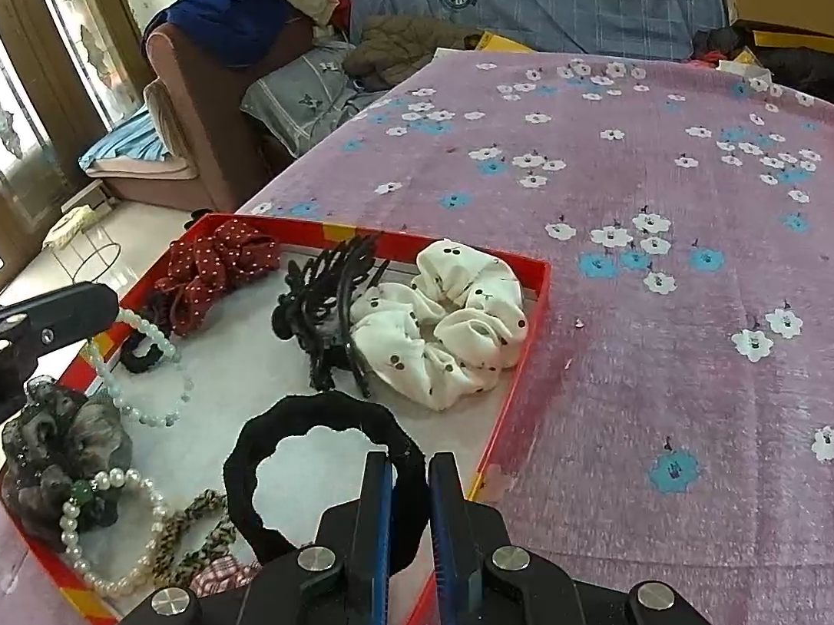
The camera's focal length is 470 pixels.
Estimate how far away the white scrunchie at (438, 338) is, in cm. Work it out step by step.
Actual size ≈ 6.8 cm
Edge pixels: (413, 280), (490, 388)
Size in the image = √((490 − 413)² + (388 − 280)²) = 133 px
Distance = focal length × actual size / size in the image = 470 × 6.8 / 133 = 24.0 cm
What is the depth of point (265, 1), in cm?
138.4
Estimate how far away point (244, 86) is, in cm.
152.7
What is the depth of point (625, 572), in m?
0.16
